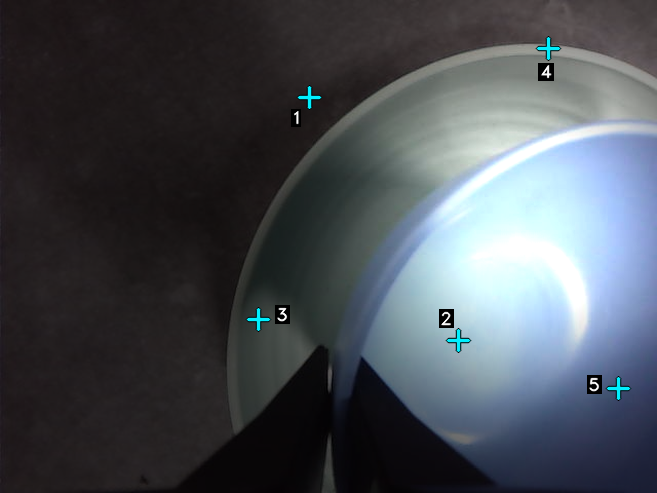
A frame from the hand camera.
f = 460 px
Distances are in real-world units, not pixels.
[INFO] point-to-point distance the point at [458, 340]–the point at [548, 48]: 10.2 cm.
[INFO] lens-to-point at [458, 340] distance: 16.3 cm.
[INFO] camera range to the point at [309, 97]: 16.3 cm.
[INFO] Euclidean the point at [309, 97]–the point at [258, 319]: 7.8 cm.
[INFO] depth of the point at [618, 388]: 16.0 cm.
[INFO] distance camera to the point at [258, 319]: 15.4 cm.
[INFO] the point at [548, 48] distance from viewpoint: 15.3 cm.
